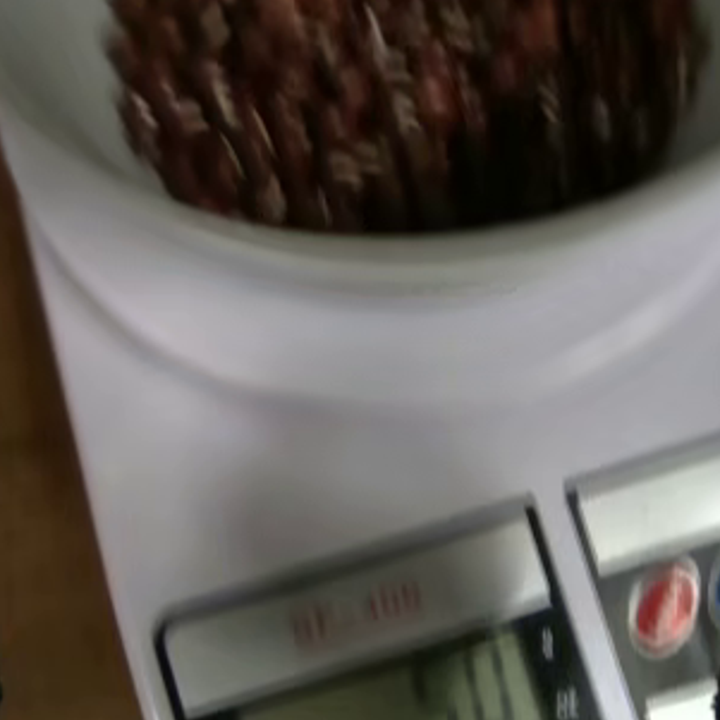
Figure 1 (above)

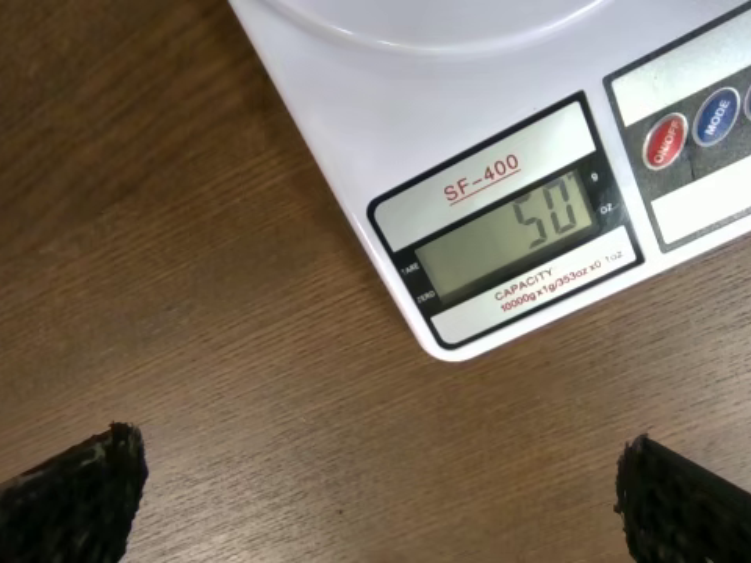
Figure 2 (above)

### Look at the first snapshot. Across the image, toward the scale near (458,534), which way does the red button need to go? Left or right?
Left.

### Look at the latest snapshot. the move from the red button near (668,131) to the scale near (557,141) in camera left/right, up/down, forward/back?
Left: 3.1 cm, down: 0.3 cm, forward: 0.1 cm.

